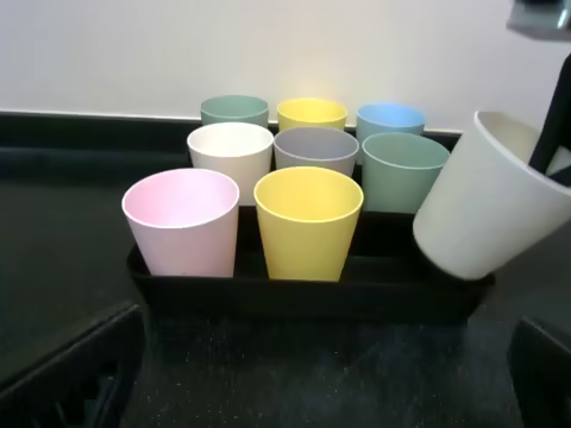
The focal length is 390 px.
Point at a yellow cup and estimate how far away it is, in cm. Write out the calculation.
Position in the image: (308, 196)
Edges: (309, 167), (309, 279)
Size in pixels = 279 - 167 = 112 px
True size ~ 8.8 cm
Depth = focal length * true size / size in pixels = 390 * 8.8 / 112 = 30.6 cm
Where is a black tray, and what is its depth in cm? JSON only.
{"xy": [393, 289], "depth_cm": 27.3}
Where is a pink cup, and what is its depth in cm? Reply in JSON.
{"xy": [181, 202], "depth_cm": 29.8}
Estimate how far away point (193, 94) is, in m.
0.49
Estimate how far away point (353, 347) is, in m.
0.28
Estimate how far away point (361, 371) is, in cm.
27.1
